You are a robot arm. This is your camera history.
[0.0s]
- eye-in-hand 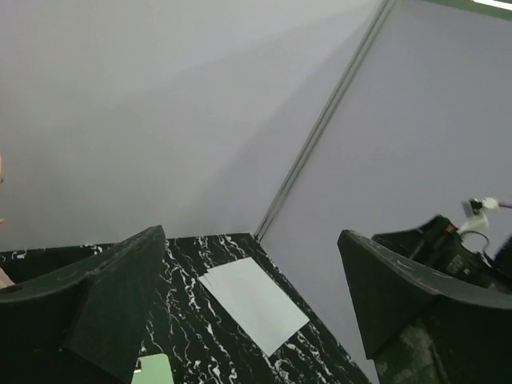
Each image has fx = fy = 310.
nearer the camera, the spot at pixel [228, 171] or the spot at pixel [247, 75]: the spot at pixel [247, 75]
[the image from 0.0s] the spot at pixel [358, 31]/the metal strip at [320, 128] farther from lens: the metal strip at [320, 128]
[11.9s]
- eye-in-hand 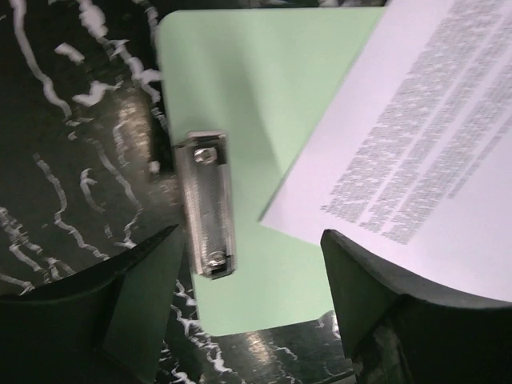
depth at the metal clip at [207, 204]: 0.191 m
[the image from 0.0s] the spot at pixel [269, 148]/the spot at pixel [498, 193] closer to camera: the spot at pixel [498, 193]
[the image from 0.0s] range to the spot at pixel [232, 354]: 0.764 m
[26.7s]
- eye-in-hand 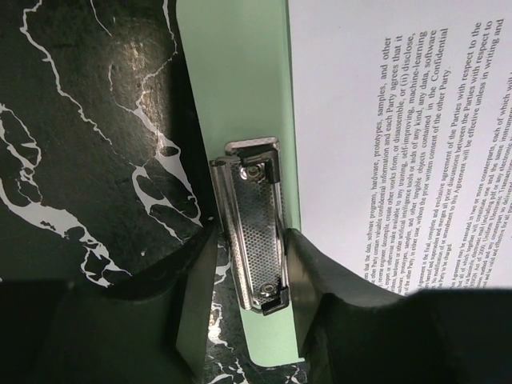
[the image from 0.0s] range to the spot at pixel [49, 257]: 0.748 m
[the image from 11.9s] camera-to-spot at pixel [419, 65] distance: 0.178 m
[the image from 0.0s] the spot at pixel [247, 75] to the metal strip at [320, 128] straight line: 0.375 m
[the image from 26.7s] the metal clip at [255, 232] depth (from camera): 0.142 m
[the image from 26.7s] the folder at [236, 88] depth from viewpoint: 0.116 m
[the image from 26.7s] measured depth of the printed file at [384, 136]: 0.133 m
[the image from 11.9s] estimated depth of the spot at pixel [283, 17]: 0.156 m
